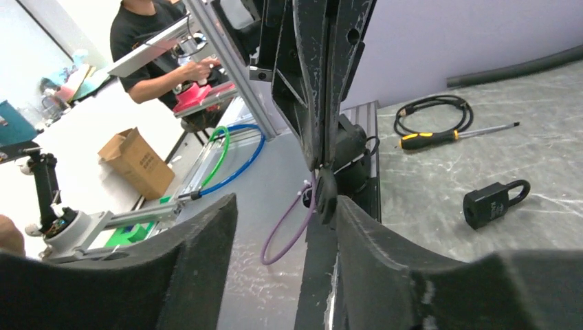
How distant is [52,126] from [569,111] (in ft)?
9.531

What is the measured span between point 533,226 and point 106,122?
306.3cm

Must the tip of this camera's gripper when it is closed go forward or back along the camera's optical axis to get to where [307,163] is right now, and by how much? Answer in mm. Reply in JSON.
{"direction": "forward", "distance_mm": 33}

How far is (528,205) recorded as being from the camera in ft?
1.328

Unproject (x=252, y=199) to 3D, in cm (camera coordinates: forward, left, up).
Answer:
(68.0, 10.1, -8.1)

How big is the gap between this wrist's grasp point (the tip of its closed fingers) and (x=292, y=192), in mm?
492

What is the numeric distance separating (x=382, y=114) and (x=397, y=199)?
27.8 centimetres

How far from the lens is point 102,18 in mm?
2744

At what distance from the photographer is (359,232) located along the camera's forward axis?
3.74 inches

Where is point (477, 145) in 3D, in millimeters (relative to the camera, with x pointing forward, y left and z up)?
(523, -319, 32)

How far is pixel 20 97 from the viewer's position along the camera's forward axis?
234.7 centimetres

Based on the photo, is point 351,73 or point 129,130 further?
point 129,130

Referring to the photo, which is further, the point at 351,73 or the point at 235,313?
the point at 235,313

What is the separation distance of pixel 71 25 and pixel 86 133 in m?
1.050

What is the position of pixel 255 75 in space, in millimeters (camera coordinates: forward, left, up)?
(227, 32, 67)

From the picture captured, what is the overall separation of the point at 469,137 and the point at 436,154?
0.067 meters

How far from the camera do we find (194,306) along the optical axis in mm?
89

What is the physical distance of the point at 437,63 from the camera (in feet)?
2.211

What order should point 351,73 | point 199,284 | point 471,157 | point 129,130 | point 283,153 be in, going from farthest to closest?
point 129,130, point 283,153, point 471,157, point 351,73, point 199,284

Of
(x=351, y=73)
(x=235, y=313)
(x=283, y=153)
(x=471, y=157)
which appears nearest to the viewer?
(x=351, y=73)

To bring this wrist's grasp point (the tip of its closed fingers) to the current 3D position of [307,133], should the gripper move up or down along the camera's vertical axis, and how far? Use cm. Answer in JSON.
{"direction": "up", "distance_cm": 3.7}

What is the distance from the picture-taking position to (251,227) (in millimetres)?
609

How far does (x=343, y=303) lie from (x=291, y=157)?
39.8 cm

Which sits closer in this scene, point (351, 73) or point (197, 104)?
point (351, 73)

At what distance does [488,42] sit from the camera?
627 mm

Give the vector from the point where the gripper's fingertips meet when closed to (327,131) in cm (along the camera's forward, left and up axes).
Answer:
(2.5, -2.4, 3.7)

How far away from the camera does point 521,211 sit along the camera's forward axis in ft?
1.319
